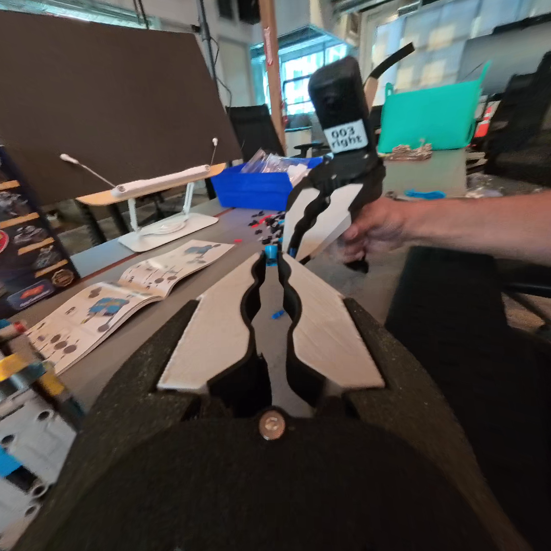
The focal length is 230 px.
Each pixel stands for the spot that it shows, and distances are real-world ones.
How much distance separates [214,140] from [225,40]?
18.517ft

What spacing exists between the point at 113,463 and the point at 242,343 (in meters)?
0.040

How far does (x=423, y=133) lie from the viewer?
1150 millimetres

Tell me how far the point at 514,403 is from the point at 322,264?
26.2 centimetres

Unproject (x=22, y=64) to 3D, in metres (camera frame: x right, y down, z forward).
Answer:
(-0.400, -0.333, 0.366)

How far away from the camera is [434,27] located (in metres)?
4.913

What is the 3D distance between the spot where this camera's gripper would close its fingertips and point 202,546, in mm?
130

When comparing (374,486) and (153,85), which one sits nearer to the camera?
(374,486)

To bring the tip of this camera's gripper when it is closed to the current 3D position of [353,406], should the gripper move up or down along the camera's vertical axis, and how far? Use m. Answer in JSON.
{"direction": "down", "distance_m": 0.048}

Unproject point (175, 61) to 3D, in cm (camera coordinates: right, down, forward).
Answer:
(-22.2, -47.6, 51.5)

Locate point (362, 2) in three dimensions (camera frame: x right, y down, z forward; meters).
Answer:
(1.678, -5.243, 4.438)

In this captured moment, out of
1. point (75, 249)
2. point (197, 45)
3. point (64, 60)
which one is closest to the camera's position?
point (64, 60)

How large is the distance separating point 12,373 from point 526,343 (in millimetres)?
341

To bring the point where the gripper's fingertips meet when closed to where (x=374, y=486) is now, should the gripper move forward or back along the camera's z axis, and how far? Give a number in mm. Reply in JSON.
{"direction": "back", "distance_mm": 110}

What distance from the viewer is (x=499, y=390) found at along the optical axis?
16.7cm

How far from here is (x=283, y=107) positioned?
4.089m

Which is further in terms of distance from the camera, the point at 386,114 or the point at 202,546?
the point at 386,114

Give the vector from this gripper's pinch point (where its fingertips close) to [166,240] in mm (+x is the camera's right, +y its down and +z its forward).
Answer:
(-260, -68, 396)

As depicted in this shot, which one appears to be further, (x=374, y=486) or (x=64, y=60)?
(x=64, y=60)

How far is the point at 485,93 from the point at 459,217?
6.766m

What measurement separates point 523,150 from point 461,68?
5827 mm

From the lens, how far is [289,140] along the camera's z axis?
4908mm

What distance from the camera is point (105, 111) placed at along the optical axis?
431mm

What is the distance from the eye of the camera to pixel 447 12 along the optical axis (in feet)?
15.507

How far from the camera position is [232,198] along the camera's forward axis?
0.708 meters

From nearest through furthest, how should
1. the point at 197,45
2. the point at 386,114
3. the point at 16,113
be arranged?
the point at 16,113
the point at 197,45
the point at 386,114

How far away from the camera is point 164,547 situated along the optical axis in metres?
0.037
